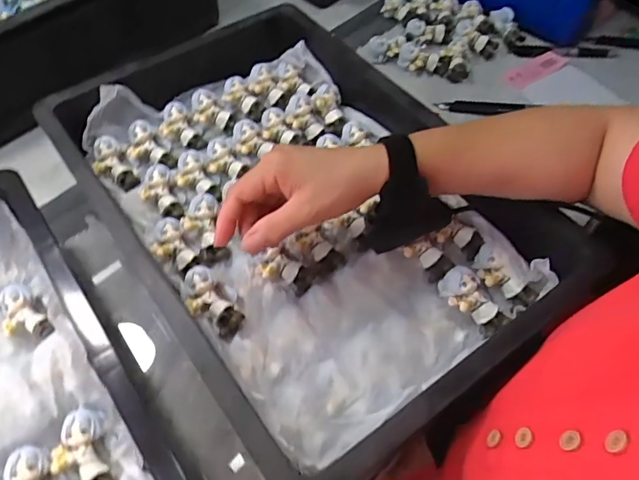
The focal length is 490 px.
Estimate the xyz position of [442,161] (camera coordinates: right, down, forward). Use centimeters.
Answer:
(9.2, -5.9, 37.7)

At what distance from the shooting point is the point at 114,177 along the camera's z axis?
49.6cm

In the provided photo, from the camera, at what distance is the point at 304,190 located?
35.5cm

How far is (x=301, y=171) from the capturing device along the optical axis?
0.360 metres

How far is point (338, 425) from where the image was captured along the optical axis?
1.209ft

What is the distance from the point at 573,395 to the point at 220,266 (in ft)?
0.975

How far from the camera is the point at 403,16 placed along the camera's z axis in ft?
2.006

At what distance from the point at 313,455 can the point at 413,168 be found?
0.734ft

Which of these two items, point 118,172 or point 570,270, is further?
point 118,172

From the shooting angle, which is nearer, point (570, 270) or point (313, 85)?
point (570, 270)

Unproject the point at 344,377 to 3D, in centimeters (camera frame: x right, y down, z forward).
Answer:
(2.0, 10.8, 38.5)

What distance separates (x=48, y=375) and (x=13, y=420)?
0.122 ft

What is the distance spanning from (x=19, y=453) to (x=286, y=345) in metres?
0.204

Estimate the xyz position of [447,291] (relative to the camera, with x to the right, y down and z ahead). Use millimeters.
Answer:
(108, 44, 417)

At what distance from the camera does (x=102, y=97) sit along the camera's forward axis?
1.572ft

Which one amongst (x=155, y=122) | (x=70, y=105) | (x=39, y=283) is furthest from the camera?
(x=155, y=122)

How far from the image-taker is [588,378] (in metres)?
0.268

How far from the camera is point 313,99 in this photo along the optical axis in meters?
0.515

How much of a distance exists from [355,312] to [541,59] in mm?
397

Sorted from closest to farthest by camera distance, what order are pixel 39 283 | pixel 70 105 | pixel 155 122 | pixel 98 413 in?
pixel 98 413, pixel 39 283, pixel 70 105, pixel 155 122

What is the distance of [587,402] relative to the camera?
260 millimetres

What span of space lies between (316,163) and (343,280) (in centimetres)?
12.2

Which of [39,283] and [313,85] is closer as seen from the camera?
[39,283]
